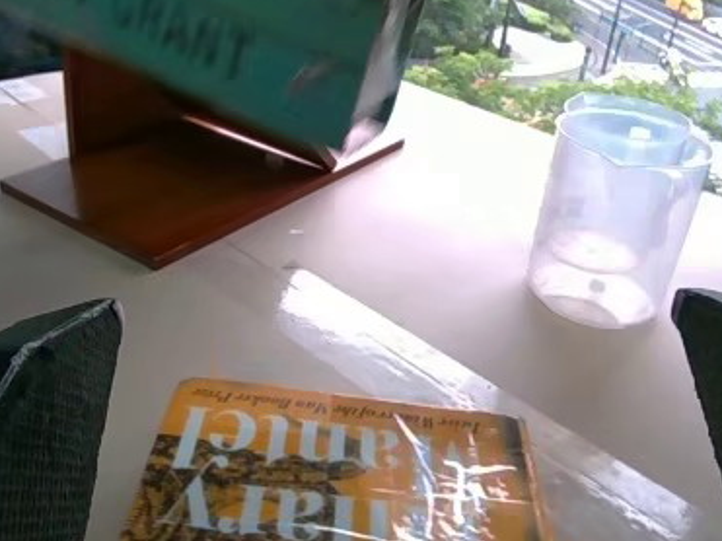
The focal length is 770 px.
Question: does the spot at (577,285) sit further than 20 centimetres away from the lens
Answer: Yes.

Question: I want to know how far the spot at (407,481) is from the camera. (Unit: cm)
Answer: 27.6 centimetres.

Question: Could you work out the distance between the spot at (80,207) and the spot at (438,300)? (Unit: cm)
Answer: 21.4 centimetres.

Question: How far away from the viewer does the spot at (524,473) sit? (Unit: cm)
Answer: 29.3 centimetres.

